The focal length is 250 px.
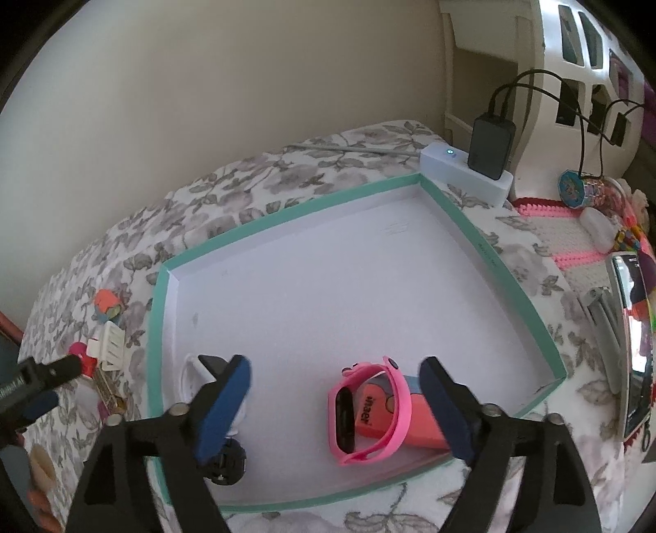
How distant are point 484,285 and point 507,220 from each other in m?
0.102

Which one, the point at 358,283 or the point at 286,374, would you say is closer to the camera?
the point at 286,374

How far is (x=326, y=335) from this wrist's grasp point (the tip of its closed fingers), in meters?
0.055

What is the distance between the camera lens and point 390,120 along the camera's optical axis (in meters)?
0.410

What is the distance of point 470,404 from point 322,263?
0.172 m

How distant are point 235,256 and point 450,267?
20.6 centimetres

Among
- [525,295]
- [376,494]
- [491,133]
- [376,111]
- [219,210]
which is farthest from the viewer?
[376,111]

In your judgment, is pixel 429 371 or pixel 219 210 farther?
pixel 219 210

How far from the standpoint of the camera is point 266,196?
29.9 centimetres

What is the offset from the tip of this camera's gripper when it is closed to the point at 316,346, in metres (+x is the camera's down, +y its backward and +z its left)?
(0.005, -0.051, 0.013)

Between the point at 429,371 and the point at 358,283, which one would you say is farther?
the point at 358,283

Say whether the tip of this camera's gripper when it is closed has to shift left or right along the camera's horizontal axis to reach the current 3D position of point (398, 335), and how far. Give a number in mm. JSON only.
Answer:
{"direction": "right", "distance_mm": 46}

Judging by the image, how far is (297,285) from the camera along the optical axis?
0.696ft

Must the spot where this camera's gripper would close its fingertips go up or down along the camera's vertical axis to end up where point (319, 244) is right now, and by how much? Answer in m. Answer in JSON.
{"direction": "up", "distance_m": 0.077}

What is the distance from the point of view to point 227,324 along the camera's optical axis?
204mm

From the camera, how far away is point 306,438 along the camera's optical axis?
5.73 inches

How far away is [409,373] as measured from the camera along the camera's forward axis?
158mm

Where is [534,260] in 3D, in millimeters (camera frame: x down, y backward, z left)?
(-27, -187, -196)

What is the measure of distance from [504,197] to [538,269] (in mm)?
93

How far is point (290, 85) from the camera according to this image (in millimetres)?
328

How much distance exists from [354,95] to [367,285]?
386mm

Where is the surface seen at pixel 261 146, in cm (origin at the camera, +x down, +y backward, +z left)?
(-26.6, -40.6, 13.4)

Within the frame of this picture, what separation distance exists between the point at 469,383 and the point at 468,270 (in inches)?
3.73

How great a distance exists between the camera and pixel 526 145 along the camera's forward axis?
0.614 ft

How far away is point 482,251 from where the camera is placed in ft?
0.585

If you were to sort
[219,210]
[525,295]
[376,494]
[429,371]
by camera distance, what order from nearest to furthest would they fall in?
1. [429,371]
2. [376,494]
3. [525,295]
4. [219,210]

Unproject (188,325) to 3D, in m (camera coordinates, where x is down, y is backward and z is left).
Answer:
(0.034, -0.210, 0.137)
